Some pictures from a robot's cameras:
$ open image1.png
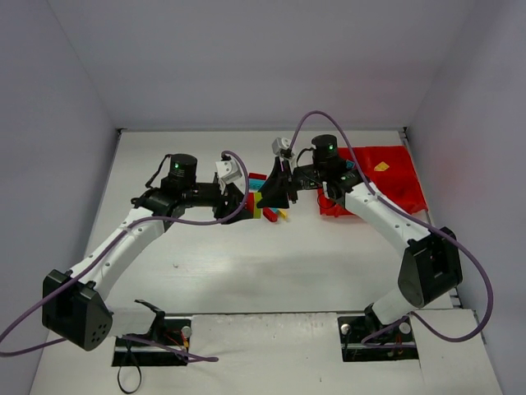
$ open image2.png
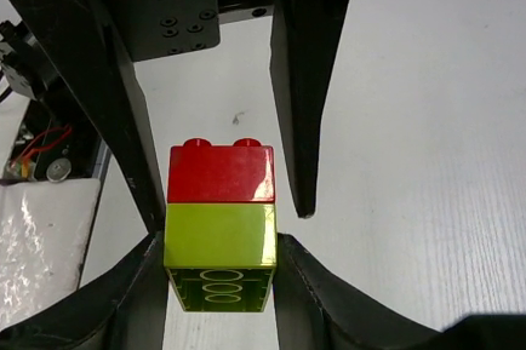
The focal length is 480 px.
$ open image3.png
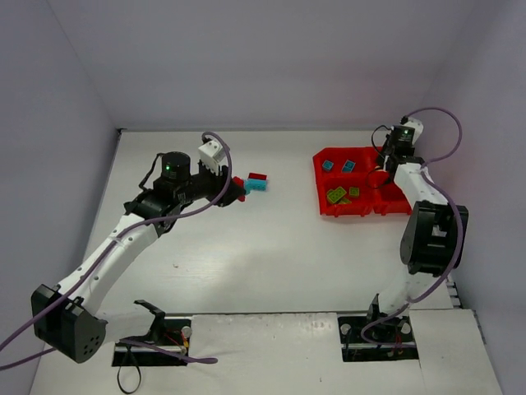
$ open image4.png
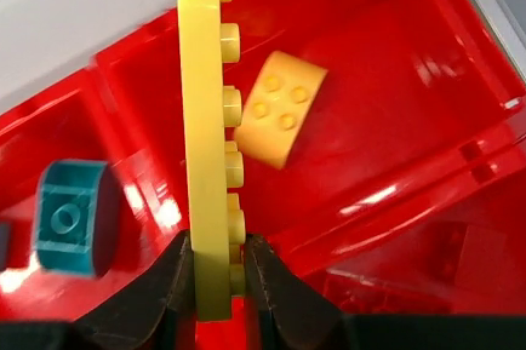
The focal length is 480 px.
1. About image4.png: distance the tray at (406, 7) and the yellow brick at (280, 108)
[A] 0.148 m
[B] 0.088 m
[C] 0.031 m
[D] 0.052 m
[B] 0.088 m
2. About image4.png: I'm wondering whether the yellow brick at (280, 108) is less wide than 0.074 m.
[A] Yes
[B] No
[A] Yes
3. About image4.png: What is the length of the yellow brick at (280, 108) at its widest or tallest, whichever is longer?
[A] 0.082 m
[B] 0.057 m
[B] 0.057 m
